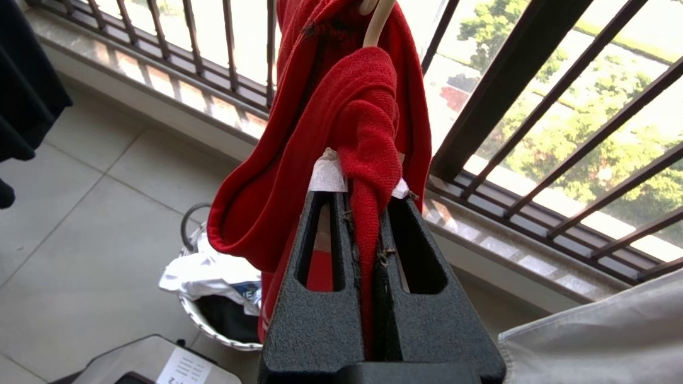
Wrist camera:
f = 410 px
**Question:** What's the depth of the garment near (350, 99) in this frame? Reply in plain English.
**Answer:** Along the camera's viewing axis, the garment near (350, 99) is 0.13 metres out.

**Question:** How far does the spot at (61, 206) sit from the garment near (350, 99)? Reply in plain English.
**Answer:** As the crow flies, the garment near (350, 99) to the spot at (61, 206) is 1.60 metres.

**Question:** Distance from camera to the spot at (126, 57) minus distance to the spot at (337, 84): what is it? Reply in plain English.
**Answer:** The offset in depth of the spot at (126, 57) relative to the spot at (337, 84) is 1.22 metres.

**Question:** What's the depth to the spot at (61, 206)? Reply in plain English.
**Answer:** Along the camera's viewing axis, the spot at (61, 206) is 1.39 metres out.

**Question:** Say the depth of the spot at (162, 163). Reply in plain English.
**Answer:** The photo places the spot at (162, 163) at a depth of 1.51 metres.

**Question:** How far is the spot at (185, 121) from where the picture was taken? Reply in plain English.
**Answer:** In this image, the depth of the spot at (185, 121) is roughly 1.40 metres.

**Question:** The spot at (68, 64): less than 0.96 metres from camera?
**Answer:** No

